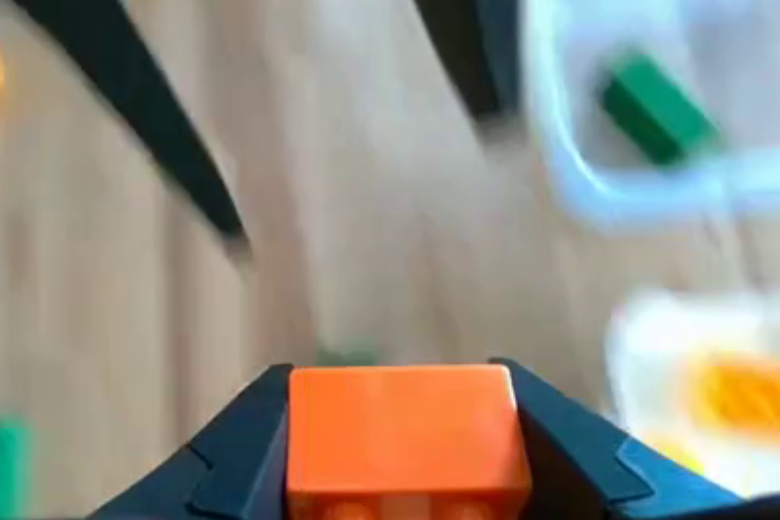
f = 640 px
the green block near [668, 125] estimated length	2.3 inches
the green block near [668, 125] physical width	1.3 inches
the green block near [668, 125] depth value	12.0 inches
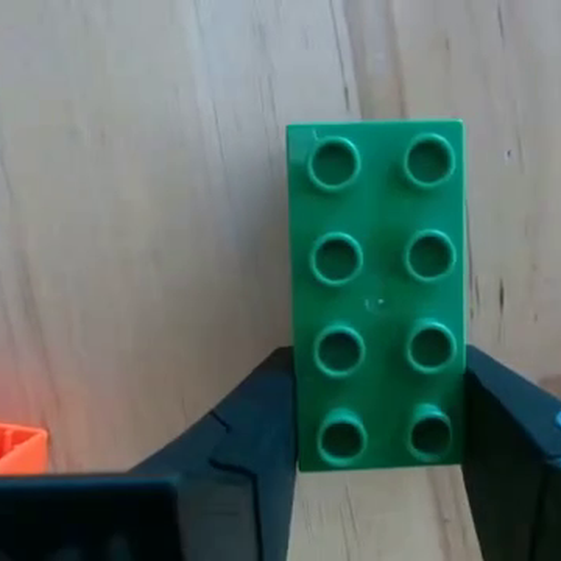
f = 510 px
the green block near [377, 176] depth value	3.4 inches
